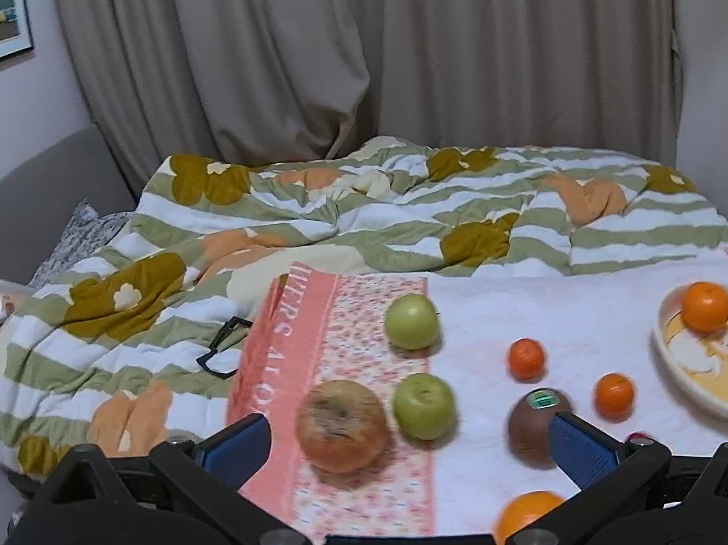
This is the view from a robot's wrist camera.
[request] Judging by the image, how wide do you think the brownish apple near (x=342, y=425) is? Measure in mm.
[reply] 68 millimeters
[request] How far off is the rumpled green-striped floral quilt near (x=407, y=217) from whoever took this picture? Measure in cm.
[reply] 99.0 centimeters
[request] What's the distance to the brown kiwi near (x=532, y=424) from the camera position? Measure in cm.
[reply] 30.9 centimeters
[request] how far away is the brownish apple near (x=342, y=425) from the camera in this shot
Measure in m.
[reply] 0.303 meters
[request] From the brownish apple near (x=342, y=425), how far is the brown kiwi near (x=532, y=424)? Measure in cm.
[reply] 14.0 centimeters
